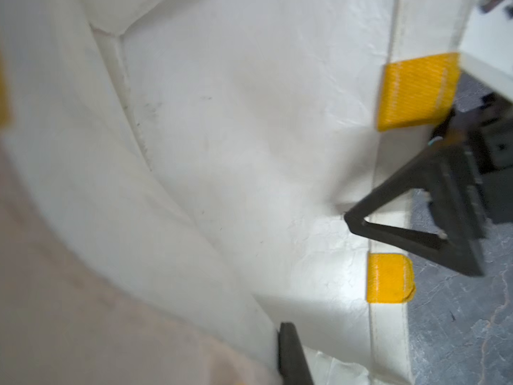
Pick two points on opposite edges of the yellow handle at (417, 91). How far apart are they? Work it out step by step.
Physical size ≈ 3.7 cm
Edges: (413, 59), (422, 124)
Apparent size = √((422 - 413)² + (124 - 59)²) = 66 px
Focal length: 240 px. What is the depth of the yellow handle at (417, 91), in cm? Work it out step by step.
Depth = focal length · physical size / apparent size = 240 · 3.7 / 66 = 13.5 cm
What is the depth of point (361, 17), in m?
0.14
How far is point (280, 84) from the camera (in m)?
0.17
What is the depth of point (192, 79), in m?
0.18
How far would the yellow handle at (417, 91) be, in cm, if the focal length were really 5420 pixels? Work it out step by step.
Depth = focal length · physical size / apparent size = 5420 · 3.7 / 66 = 303.8 cm
